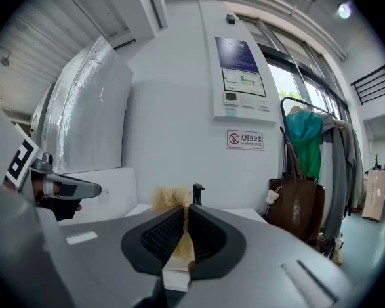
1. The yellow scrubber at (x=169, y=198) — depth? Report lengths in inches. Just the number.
4.6
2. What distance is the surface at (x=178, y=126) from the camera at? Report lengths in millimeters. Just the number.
590
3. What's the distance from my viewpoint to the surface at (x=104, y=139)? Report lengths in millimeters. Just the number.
397
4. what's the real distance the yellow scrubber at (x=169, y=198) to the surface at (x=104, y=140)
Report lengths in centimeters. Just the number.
50.9
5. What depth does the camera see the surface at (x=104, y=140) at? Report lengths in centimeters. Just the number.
38.9
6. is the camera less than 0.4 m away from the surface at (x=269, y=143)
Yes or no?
No
